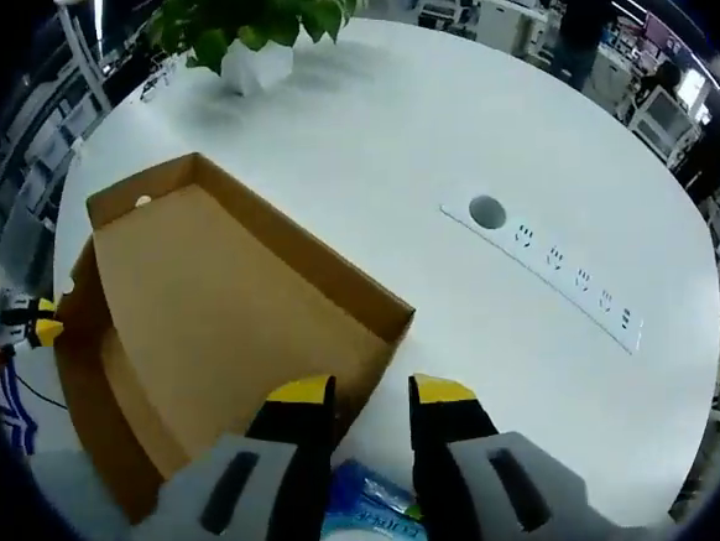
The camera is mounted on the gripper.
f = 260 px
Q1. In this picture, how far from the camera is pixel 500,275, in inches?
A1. Around 8.3 inches.

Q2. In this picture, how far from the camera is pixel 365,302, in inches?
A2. Around 7.2 inches.

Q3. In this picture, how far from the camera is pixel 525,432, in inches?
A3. Around 6.1 inches.

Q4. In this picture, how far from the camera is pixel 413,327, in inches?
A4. Around 7.9 inches.

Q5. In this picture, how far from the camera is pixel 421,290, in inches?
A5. Around 8.4 inches.

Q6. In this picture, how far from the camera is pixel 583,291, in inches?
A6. Around 7.6 inches.

